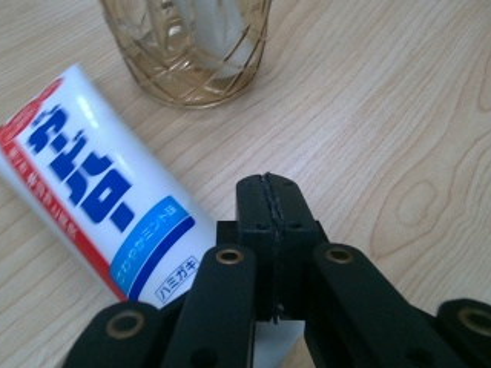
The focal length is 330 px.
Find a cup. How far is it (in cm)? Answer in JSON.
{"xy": [191, 42], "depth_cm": 13.2}
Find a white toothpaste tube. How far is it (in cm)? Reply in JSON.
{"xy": [65, 152], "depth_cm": 12.7}
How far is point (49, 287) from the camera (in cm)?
13.0
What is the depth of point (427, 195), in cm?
14.4
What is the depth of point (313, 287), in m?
0.072
